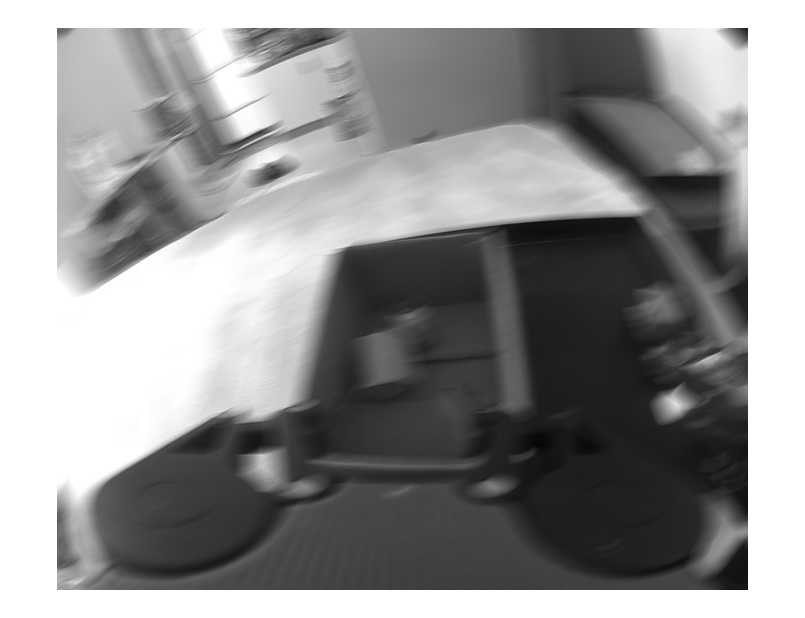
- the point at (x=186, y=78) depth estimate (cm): 182
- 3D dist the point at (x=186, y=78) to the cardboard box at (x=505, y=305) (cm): 333
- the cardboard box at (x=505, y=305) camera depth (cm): 23
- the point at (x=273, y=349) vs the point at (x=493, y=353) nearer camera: point at (x=493, y=353)
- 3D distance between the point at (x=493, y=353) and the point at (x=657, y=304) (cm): 18
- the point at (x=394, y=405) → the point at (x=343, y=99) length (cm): 207
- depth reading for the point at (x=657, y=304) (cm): 24
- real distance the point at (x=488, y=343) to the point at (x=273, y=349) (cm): 25
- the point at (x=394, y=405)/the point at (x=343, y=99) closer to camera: point at (x=394, y=405)
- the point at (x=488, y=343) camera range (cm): 30
